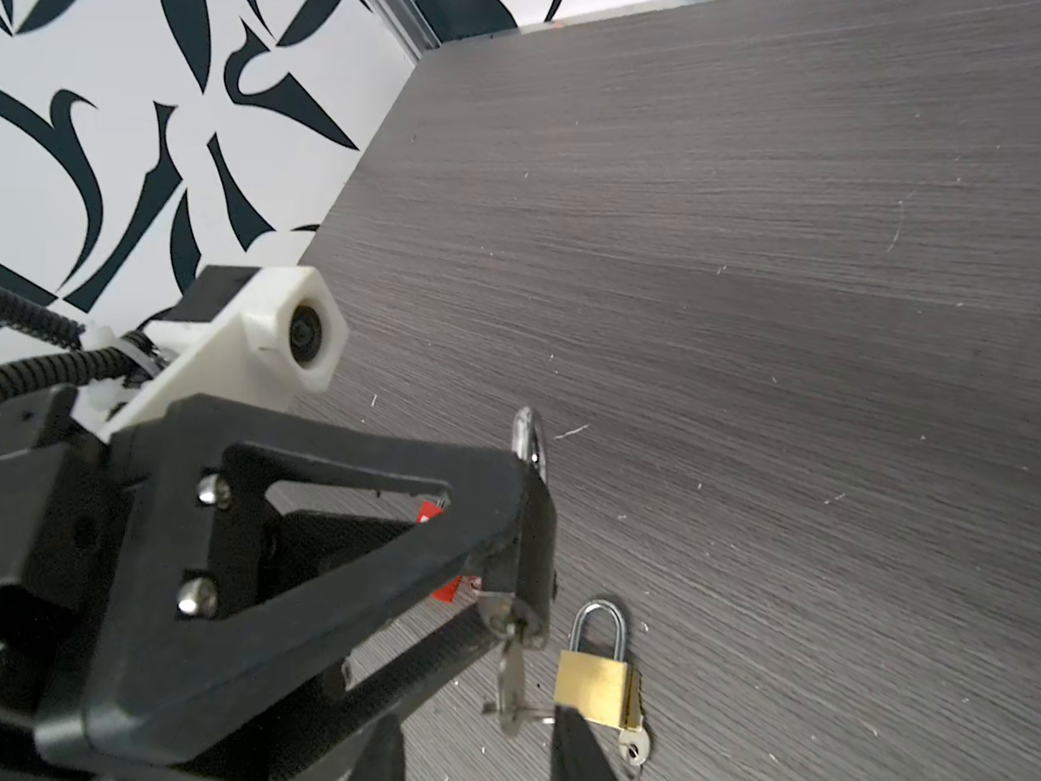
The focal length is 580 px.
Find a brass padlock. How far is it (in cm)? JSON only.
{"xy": [596, 686], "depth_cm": 27.4}
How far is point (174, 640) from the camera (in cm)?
9.9
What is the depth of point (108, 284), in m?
0.606
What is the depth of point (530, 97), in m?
0.535
